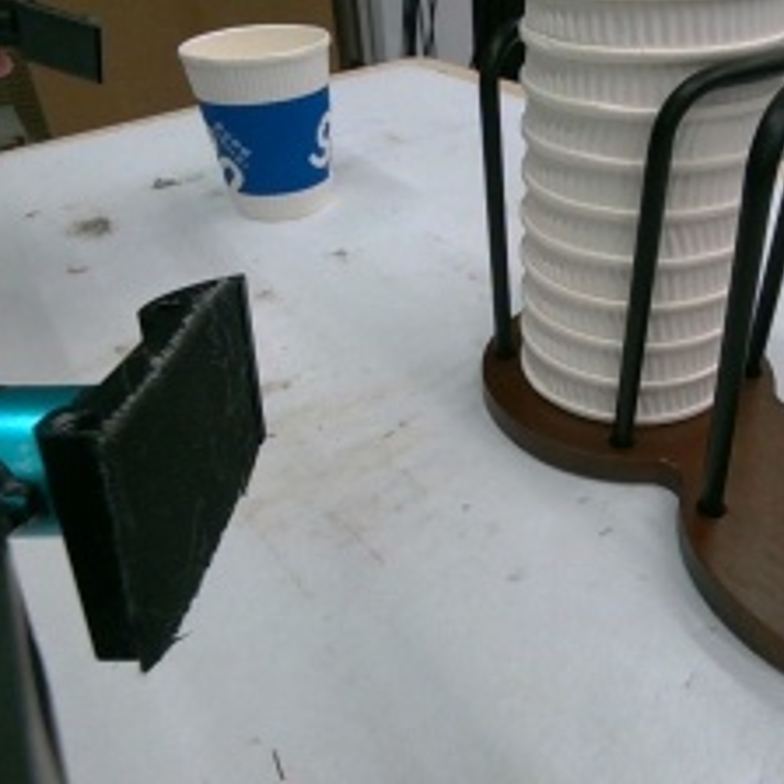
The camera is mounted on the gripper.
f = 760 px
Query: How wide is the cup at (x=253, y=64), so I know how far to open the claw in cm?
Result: 6.2
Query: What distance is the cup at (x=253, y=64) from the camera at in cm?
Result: 37.5
